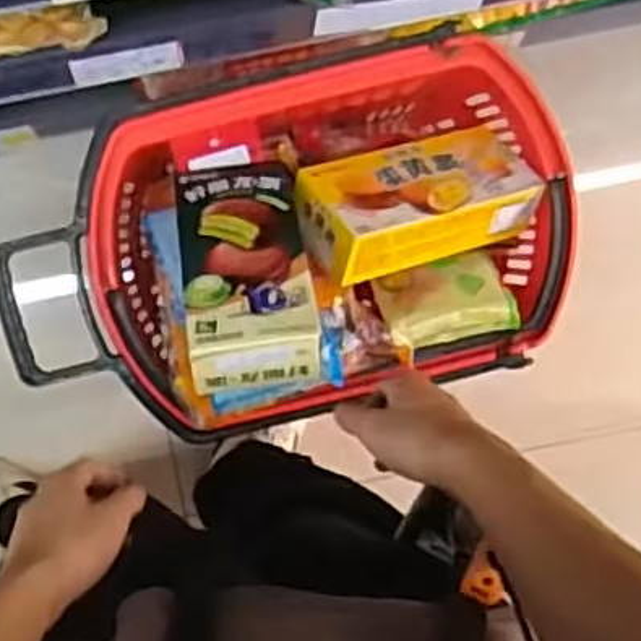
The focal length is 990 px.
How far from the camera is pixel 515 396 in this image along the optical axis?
1517 millimetres

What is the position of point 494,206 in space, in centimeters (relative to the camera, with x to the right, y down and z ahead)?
(16.5, -10.9, 97.3)

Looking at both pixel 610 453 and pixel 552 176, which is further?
pixel 610 453

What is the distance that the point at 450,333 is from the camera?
38.90 inches

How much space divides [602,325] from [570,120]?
299mm

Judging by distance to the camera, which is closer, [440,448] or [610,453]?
[440,448]

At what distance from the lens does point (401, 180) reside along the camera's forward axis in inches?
38.32

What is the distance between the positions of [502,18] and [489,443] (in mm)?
697

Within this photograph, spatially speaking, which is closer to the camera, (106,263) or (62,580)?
(62,580)

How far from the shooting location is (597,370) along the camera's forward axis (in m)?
1.486

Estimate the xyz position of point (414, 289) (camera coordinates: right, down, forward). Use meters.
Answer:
(0.094, -0.031, 1.020)

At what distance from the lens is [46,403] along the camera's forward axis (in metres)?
1.504

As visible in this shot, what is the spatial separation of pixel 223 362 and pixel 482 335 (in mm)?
304

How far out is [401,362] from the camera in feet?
3.129

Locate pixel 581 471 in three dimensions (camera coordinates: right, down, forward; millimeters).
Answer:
(386, 226, 1514)

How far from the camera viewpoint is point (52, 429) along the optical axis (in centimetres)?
150.9

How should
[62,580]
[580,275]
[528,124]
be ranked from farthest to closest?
[580,275]
[528,124]
[62,580]

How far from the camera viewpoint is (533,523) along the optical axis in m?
0.502

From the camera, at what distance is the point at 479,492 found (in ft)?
1.796

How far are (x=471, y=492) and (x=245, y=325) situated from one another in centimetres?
31.9

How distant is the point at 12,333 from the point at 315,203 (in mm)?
328

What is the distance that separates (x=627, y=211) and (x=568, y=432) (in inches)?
13.03

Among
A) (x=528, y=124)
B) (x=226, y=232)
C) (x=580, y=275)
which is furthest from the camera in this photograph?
(x=580, y=275)
